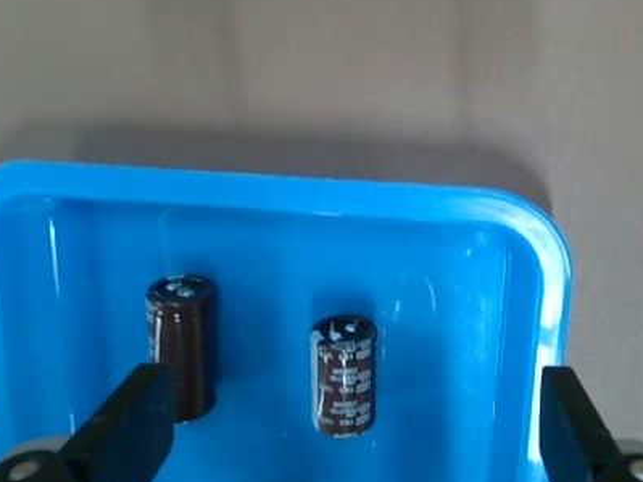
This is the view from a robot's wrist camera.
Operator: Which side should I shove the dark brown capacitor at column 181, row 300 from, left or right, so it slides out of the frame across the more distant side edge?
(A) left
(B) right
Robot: A
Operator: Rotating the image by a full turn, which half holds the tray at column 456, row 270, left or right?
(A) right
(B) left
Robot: A
